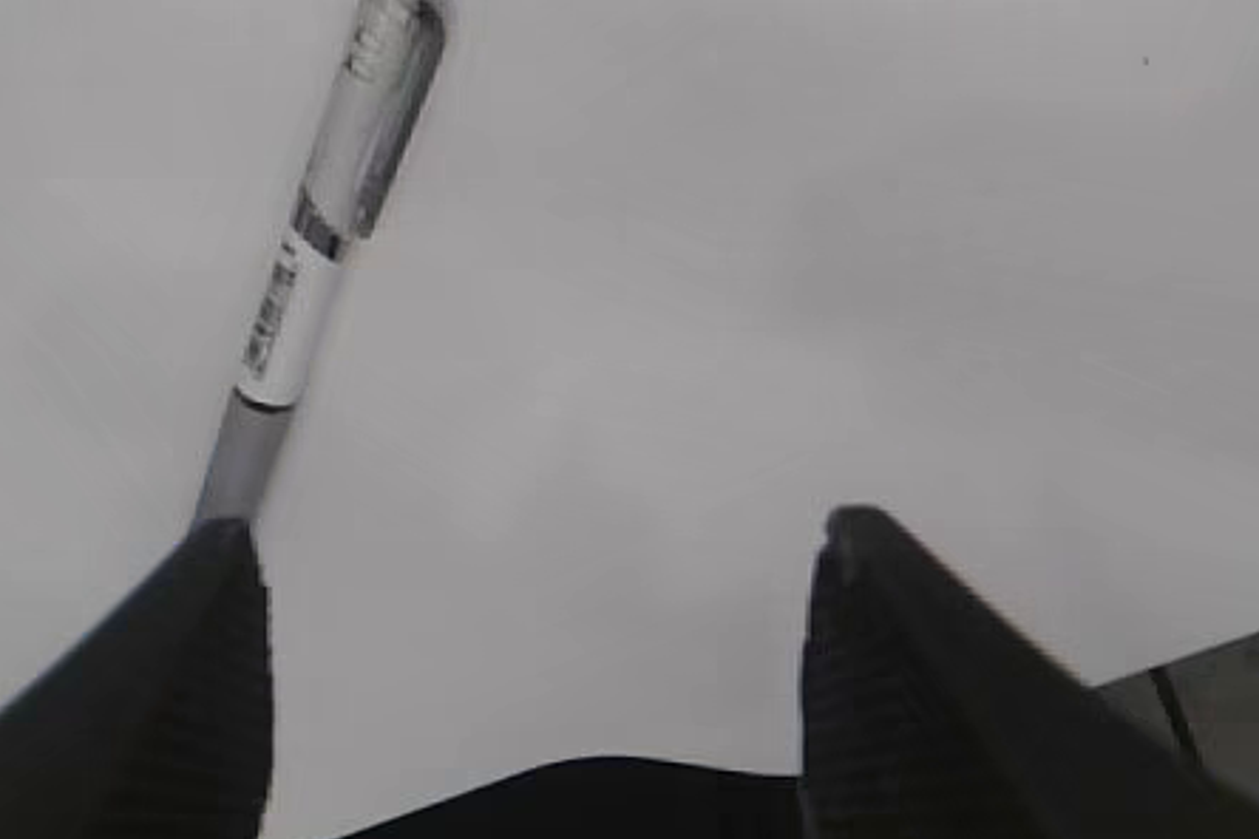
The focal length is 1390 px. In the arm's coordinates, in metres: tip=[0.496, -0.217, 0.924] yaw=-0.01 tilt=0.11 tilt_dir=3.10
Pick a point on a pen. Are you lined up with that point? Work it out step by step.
Pen: pixel (401, 32)
Going straight down, the gripper lands at: (596, 93)
Offset right in the picture: about -0.033 m
Offset up in the picture: about 0.012 m
Picture right, in the arm's axes = (cos(yaw), sin(yaw)) = (cos(-0.01), sin(-0.01)) = (1.000, -0.010)
Picture up, in the arm's axes = (-sin(yaw), cos(yaw)) = (0.010, 1.000)
Move = offset right * picture right + offset up * picture up = -0.033 * (1.000, -0.010) + 0.012 * (0.010, 1.000) = (-0.033, 0.012) m
Goal = tip + move = (0.496, -0.217) + (-0.033, 0.012) = (0.463, -0.205) m
Length of the move = sqrt((-0.033)^2 + 0.012^2) = 0.035 m
Lined up (within 0.02 m)? 0.035 >= 0.02, so no
